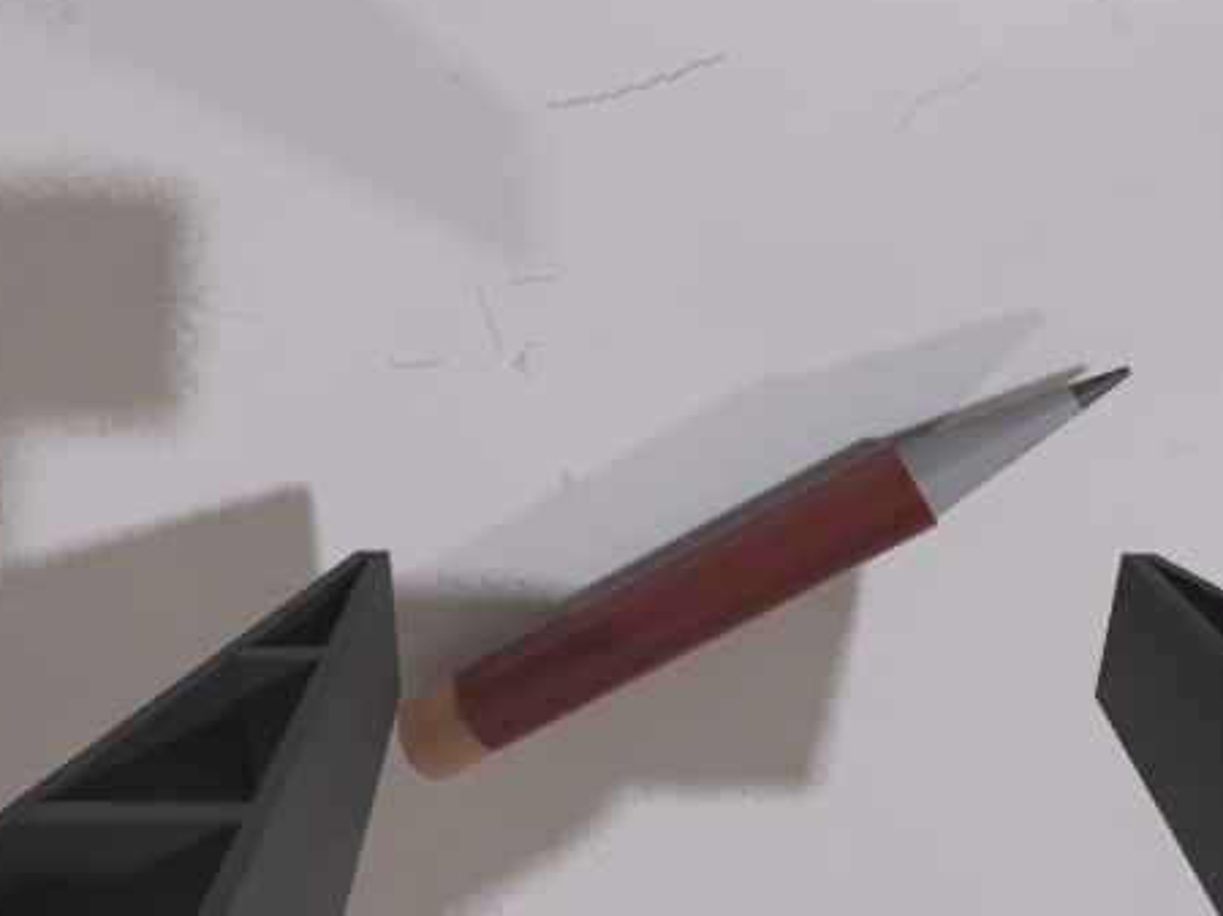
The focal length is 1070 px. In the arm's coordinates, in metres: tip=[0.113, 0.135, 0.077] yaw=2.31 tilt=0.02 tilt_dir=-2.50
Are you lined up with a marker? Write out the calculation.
Marker: at (724, 583)
Where the gripper would land: (716, 455)
Gap right in the picture ≈ 0.001 m
Gap up in the picture ≈ -0.013 m
Picture right, in the arm's axes = (cos(yaw), sin(yaw)) = (cos(2.31), sin(2.31)) = (-0.674, 0.739)
Picture up, in the arm's axes = (-sin(yaw), cos(yaw)) = (-0.739, -0.674)
Move = gap right * picture right + gap up * picture up = 0.001 * (-0.674, 0.739) + (-0.013) * (-0.739, -0.674) = (0.009, 0.010) m
Goal = tip + move = (0.113, 0.135) + (0.009, 0.010) = (0.122, 0.145) m
Length of the move = sqrt(0.009^2 + 0.010^2) = 0.013 m
Lined up (within 0.02 m)? 0.013 < 0.02, so yes
